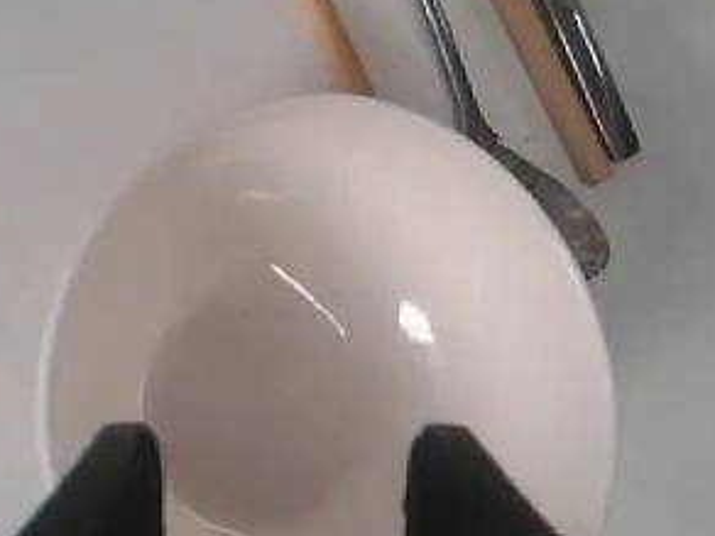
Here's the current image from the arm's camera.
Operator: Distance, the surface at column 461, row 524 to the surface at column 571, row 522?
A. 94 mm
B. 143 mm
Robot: B
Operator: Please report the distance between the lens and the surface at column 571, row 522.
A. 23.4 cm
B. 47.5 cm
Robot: A
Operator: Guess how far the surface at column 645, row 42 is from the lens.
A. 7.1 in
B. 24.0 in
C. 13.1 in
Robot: C
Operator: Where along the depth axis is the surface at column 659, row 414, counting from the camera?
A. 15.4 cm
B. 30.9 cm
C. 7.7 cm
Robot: B
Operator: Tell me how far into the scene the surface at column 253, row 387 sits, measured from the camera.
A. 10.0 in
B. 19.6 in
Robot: A
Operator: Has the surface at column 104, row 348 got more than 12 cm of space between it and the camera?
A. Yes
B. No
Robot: A
